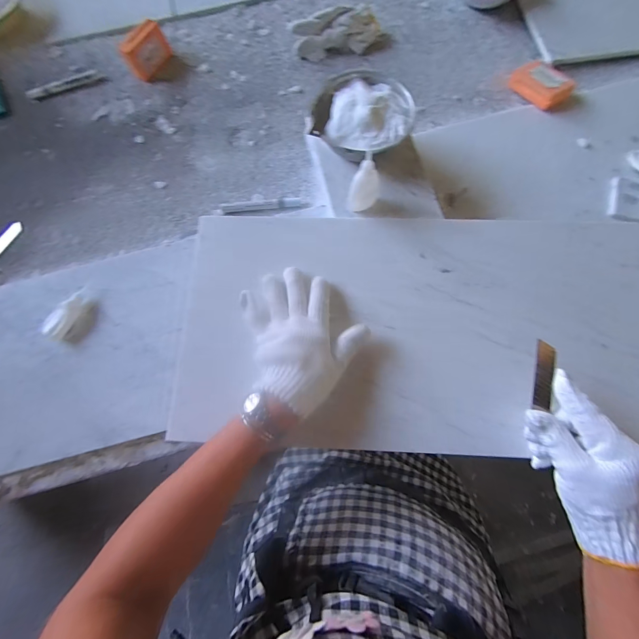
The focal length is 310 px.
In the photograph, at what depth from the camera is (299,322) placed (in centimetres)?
37.3

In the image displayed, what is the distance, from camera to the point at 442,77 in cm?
61.6

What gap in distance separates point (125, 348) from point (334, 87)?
512 millimetres

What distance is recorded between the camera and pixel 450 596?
0.314 meters

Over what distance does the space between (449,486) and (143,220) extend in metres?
0.710

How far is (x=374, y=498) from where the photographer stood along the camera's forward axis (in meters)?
0.393

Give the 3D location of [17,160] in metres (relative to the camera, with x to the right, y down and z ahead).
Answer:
(-0.572, -0.302, 0.586)

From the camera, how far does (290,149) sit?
0.587 meters

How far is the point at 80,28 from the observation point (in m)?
0.665

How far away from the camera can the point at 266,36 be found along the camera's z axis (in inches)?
25.66

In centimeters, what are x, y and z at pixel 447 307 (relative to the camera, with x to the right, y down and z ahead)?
(16.9, -1.6, 40.9)

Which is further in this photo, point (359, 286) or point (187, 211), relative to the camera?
point (187, 211)

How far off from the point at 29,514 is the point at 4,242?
4.245 feet

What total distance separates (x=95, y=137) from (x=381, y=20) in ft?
2.074

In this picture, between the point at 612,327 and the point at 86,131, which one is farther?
the point at 86,131

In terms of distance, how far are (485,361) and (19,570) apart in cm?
197.3

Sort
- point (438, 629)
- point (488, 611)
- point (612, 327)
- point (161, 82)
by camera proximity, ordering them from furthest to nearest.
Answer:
point (161, 82)
point (612, 327)
point (488, 611)
point (438, 629)

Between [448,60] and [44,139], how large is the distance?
0.815 meters

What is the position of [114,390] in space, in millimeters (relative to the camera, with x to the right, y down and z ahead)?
(-308, 107, 465)

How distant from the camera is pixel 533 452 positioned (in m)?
0.334

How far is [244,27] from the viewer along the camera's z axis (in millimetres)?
657

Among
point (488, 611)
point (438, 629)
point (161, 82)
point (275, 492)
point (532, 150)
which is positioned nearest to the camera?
point (438, 629)

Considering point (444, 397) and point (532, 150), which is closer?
point (444, 397)
